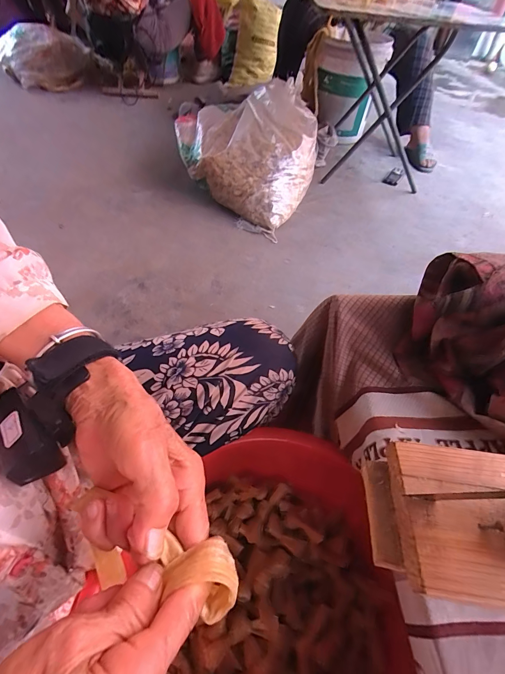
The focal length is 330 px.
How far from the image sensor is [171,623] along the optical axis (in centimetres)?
16.1

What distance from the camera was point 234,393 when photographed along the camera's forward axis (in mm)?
316

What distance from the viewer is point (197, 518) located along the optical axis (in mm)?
207

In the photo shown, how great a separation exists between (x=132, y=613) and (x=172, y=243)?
0.964m

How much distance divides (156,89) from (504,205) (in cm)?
188.4

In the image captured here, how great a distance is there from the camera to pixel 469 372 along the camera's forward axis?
0.291 m

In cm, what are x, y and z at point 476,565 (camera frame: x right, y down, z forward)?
(13.0, 13.3, 19.1)

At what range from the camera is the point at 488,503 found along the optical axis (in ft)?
0.694

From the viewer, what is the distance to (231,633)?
12.87 inches

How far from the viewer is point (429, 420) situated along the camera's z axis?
0.946 feet

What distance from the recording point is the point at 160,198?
1.197 meters

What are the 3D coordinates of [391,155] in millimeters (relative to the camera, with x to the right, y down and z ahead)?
(636, -826, 1494)

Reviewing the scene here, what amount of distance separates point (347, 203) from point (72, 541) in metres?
1.277

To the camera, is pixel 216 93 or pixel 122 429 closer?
pixel 122 429

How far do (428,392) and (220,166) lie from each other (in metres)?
1.016

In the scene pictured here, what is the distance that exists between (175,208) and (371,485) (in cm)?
112.8

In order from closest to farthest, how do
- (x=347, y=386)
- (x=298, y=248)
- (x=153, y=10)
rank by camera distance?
(x=347, y=386), (x=298, y=248), (x=153, y=10)

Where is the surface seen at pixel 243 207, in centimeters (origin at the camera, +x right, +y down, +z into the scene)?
(-2.8, -41.7, 105.4)

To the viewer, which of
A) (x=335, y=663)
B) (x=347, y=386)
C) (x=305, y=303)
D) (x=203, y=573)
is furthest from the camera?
(x=305, y=303)

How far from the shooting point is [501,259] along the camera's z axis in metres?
0.282

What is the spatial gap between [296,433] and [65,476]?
8.97 inches

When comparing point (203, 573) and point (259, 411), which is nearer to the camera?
point (203, 573)

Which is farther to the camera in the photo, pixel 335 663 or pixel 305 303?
pixel 305 303
